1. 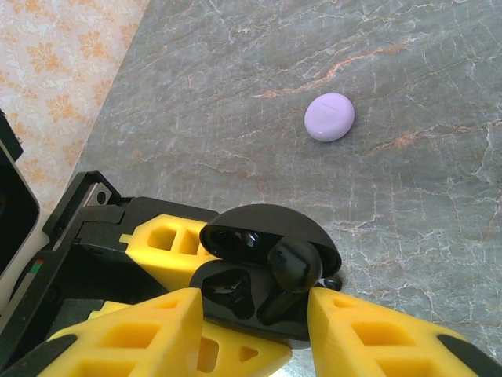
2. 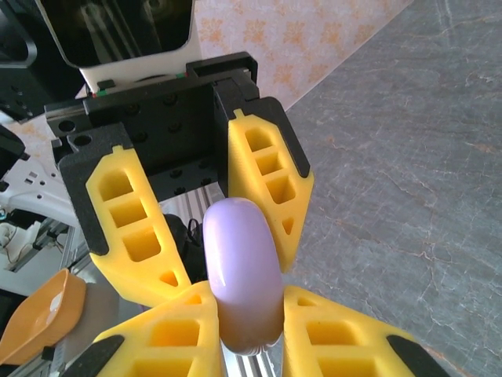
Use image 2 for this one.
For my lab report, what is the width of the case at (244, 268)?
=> About 0.8 inches across.
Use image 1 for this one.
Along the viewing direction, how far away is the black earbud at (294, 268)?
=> Roughly 3.4 inches from the viewpoint.
